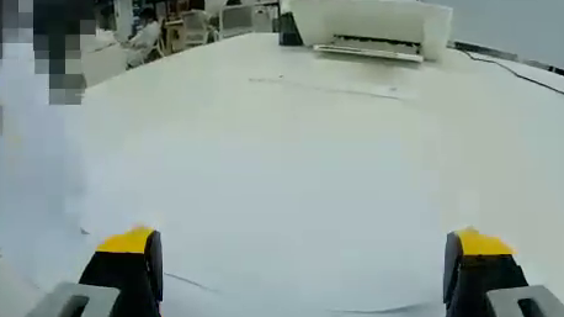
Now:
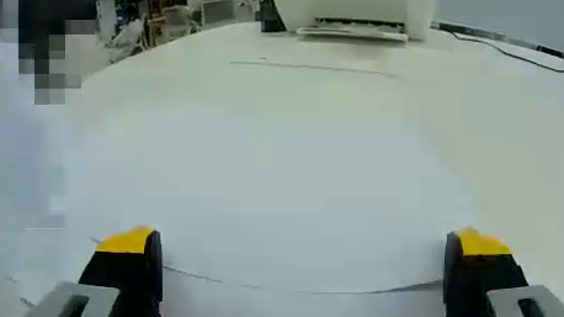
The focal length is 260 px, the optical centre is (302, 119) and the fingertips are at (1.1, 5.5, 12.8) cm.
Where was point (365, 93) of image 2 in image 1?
[377, 119]
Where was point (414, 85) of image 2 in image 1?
[426, 112]
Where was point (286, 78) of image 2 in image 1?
[301, 100]
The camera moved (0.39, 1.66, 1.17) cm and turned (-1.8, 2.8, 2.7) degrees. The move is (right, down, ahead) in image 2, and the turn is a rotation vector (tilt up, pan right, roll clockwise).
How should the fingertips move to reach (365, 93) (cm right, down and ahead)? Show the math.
Match in image 1: (377, 119)
Lens distortion: small
Without the rotation = (377, 119) rotated by (1.8, -2.8, -2.7) degrees = (363, 108)
Shift in y = 108 - 93 = 15 px
Pixels from centre = 108 - 119 = -11 px
Depth = (focal length · move down - pixels from centre · move ahead) / shift = (260 · 1.66 - (-11) · 1.17) / 15 = (431.6 - (-12.87)) / 15 = 444.47 / 15 = 29.6 cm
Right of the camera ≈ 7.3 cm
Down from the camera ≈ -3.1 cm
Offset = (right, down, depth) - fingertips = (7.3, -3.1, 29.6) - (1.1, 5.5, 12.8) = (6.2, -8.6, 16.8) cm
If I closed now, would that point be between the fingertips? no
